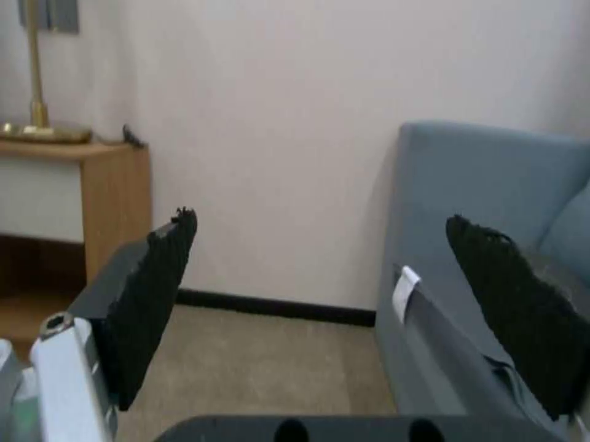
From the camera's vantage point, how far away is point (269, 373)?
86.9cm

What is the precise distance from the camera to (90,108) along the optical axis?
0.997 m

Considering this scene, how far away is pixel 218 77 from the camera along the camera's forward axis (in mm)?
982

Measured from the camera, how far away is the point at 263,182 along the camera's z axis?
40.95 inches

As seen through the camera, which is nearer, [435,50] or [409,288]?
[409,288]

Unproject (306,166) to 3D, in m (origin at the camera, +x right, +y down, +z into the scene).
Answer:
(0.039, -0.144, 1.029)

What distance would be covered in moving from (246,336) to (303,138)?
21.17 inches

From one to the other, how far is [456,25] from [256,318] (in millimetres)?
994

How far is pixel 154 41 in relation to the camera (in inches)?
37.94

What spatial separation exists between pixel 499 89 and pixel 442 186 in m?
0.363

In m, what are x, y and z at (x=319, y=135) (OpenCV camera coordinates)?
(0.082, -0.220, 1.011)

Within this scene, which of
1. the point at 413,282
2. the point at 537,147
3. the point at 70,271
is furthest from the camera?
the point at 70,271

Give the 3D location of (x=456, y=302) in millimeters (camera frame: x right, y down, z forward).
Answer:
(326, 123, 603)

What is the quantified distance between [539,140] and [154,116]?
1183mm

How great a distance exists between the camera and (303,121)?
100.4 cm

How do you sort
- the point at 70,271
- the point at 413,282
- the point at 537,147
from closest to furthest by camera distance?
the point at 413,282 → the point at 537,147 → the point at 70,271

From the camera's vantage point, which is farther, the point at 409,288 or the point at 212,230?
the point at 212,230

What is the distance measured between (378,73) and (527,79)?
0.484 meters

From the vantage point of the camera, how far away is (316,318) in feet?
3.667

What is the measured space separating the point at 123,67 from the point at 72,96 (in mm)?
191

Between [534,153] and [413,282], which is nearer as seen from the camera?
[413,282]

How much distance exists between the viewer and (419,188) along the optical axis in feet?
2.889

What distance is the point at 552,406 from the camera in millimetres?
77
